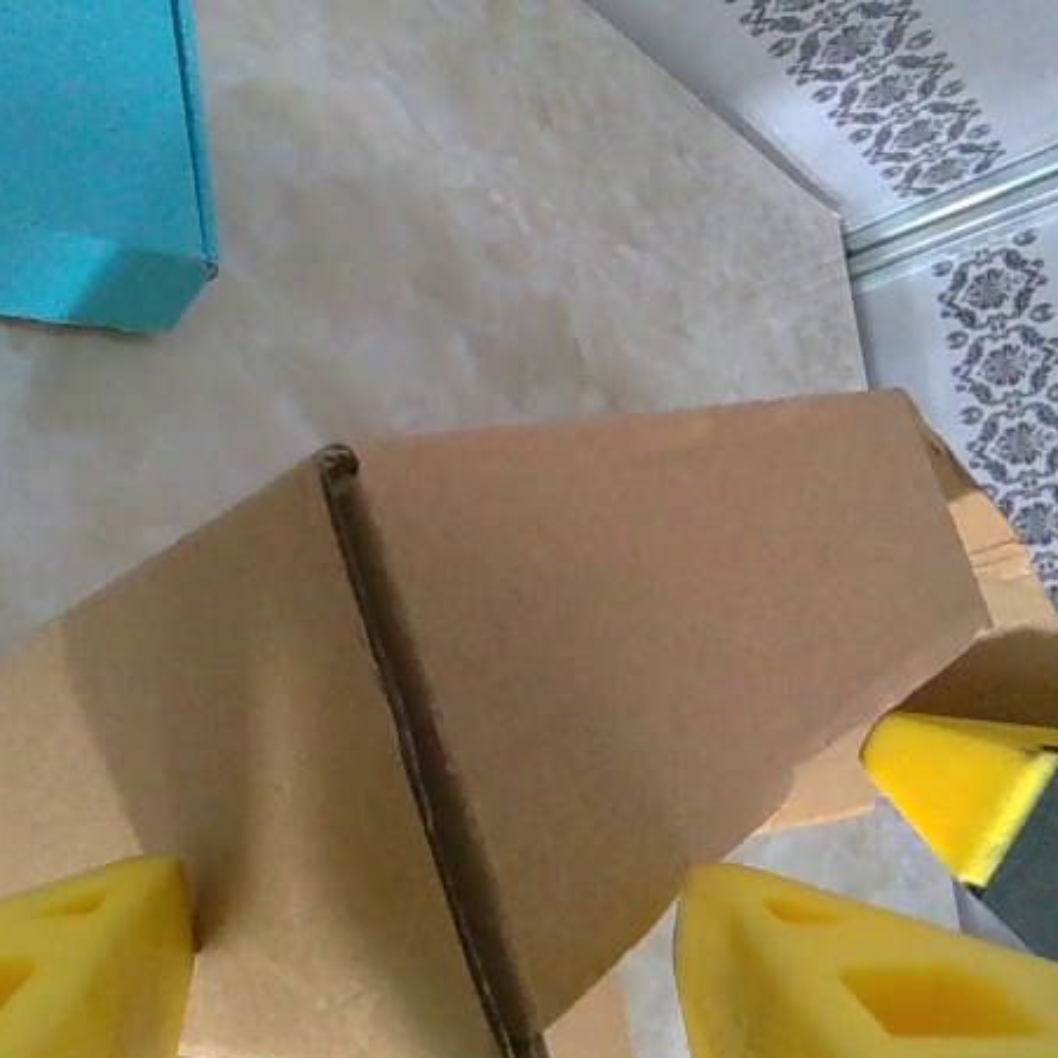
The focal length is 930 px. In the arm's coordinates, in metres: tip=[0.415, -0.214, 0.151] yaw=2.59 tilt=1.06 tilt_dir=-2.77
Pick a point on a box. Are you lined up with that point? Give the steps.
Box: pixel (632, 634)
Spot straight below the gripper: (435, 907)
Gap right in the picture ≈ 0.009 m
Gap up in the picture ≈ 0.027 m
Picture right, in the arm's axes = (cos(yaw), sin(yaw)) = (cos(2.59), sin(2.59)) = (-0.852, 0.524)
Picture up, in the arm's axes = (-sin(yaw), cos(yaw)) = (-0.524, -0.852)
Move = gap right * picture right + gap up * picture up = 0.009 * (-0.852, 0.524) + 0.027 * (-0.524, -0.852) = (-0.022, -0.018) m
Goal = tip + move = (0.415, -0.214) + (-0.022, -0.018) = (0.393, -0.232) m
Length of the move = sqrt((-0.022)^2 + (-0.018)^2) = 0.028 m
Lined up (within 0.02 m)? 0.028 >= 0.02, so no
